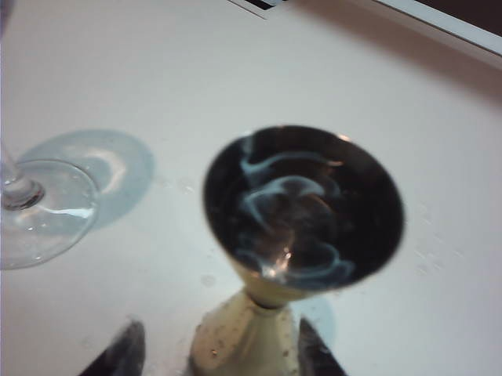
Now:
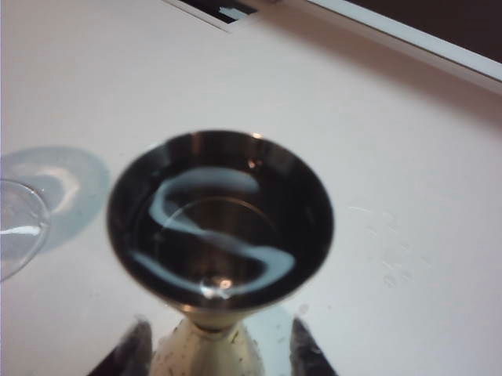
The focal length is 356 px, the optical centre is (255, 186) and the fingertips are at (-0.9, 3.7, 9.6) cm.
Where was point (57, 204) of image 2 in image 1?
[106, 185]
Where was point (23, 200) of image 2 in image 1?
[75, 181]
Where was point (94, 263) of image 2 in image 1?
[142, 242]
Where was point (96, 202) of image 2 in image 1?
[143, 184]
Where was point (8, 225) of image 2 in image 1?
[61, 205]
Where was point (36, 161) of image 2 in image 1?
[85, 144]
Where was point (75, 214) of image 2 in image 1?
[123, 195]
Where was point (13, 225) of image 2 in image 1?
[65, 206]
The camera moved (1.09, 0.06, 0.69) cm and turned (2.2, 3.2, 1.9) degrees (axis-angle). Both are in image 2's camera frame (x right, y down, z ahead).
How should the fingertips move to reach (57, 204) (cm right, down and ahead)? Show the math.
Match in image 1: (106, 185)
Lens distortion: small
Corrected for the turn = (106, 185) rotated by (-2.2, -3.2, -1.9) degrees = (82, 204)
Parallax in x = 82 - 57 = 25 px
Pixels from centre = 82 - 255 = -173 px
Depth = (focal length * move right - pixels from centre * move ahead) / parallax = (356 * 1.09 - (-173) * 0.69) / 25 = (388.04 - (-119.37)) / 25 = 507.41 / 25 = 20.3 cm
Right of the camera = (x - centre x) * depth / focal length = (57 - 255) * 20.3 / 356 = -11.3 cm
Down from the camera = (y - centre y) * depth / focal length = (204 - 186) * 20.3 / 356 = 1.0 cm
Offset = (right, down, depth) - fingertips = (-11.3, 1.0, 20.3) - (-0.9, 3.7, 9.6) = (-10.4, -2.7, 10.7) cm
Would closing now pinch that exact spot? no
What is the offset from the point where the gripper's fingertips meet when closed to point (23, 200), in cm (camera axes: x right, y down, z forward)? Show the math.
Match in image 1: (75, 181)
Lens distortion: small
Corrected for the turn = (75, 181) rotated by (-2.2, -3.2, -1.9) degrees = (49, 201)
Parallax in x = 49 - 23 = 26 px
Pixels from centre = 49 - 255 = -206 px
Depth = (focal length * move right - pixels from centre * move ahead) / parallax = (356 * 1.09 - (-206) * 0.69) / 26 = (388.04 - (-142.14)) / 26 = 530.18 / 26 = 20.4 cm
Right of the camera = (x - centre x) * depth / focal length = (23 - 255) * 20.4 / 356 = -13.3 cm
Down from the camera = (y - centre y) * depth / focal length = (200 - 186) * 20.4 / 356 = 0.8 cm
Offset = (right, down, depth) - fingertips = (-13.3, 0.8, 20.4) - (-0.9, 3.7, 9.6) = (-12.4, -2.9, 10.8) cm
Would closing now pinch that exact spot? no
